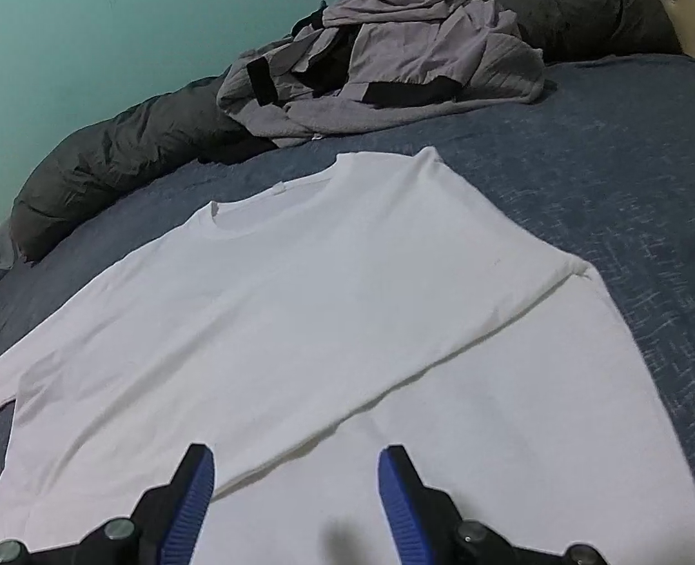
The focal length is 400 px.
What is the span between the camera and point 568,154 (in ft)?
1.123

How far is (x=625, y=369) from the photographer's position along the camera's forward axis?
15.3 centimetres

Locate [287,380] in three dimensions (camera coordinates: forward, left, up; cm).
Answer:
(21.9, 3.4, -5.6)

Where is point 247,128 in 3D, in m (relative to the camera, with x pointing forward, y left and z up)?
(0.712, 0.183, 0.305)

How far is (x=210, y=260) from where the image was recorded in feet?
1.241

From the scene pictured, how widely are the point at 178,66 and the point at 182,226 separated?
0.837m

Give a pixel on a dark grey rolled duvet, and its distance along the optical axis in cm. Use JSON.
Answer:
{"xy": [117, 168], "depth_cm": 80.2}

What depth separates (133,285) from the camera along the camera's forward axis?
400 millimetres

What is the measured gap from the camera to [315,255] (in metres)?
0.315

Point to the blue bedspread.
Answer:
(685, 232)

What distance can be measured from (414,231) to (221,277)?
17.1 cm

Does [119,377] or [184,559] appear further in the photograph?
[119,377]

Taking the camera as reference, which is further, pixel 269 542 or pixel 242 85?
pixel 242 85

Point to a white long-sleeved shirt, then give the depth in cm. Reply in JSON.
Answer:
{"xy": [330, 311], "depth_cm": 25.3}

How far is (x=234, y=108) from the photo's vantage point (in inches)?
28.50

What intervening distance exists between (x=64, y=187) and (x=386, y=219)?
0.889 meters

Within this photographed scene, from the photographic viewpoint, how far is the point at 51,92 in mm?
978

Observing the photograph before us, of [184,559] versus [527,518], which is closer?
[184,559]

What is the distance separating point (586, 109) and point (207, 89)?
0.755 m

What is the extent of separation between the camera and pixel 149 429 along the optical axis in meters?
0.220
